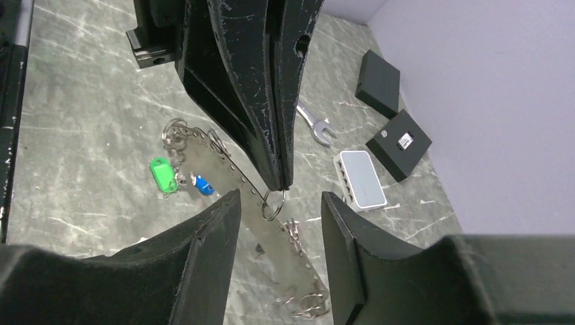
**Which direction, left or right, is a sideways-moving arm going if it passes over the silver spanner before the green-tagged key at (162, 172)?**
Left.

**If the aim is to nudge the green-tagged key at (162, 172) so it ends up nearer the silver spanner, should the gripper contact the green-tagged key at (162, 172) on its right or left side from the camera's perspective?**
Left.

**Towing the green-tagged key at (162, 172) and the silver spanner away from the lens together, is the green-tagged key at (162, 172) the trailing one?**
Yes.

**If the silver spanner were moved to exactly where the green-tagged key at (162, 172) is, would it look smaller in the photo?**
No.

